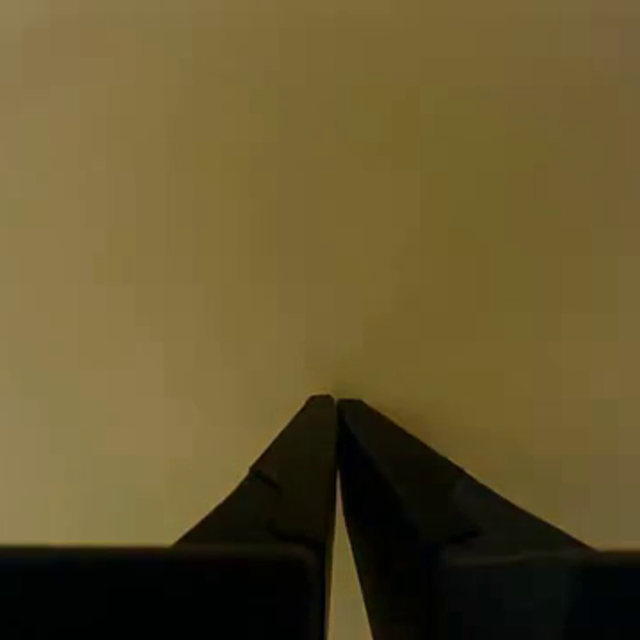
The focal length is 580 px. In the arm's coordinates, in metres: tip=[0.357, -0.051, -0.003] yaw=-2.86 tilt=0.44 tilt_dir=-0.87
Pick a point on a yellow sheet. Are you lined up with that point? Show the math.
Yellow sheet: pixel (422, 196)
Where the gripper would land: (335, 425)
Offset right in the image ≈ 0.016 m
Offset up in the image ≈ 0.040 m
Image right, in the arm's axes = (cos(yaw), sin(yaw)) = (cos(-2.86), sin(-2.86)) = (-0.961, -0.278)
Image up, in the arm's axes = (-sin(yaw), cos(yaw)) = (0.278, -0.961)
Move = offset right * image right + offset up * image up = 0.016 * (-0.961, -0.278) + 0.040 * (0.278, -0.961) = (-0.004, -0.043) m
Goal = tip + move = (0.357, -0.051) + (-0.004, -0.043) = (0.353, -0.094) m
Distance to move = sqrt((-0.004)^2 + (-0.043)^2) = 0.043 m
Lined up (within 0.02 m)? 0.043 >= 0.02, so no
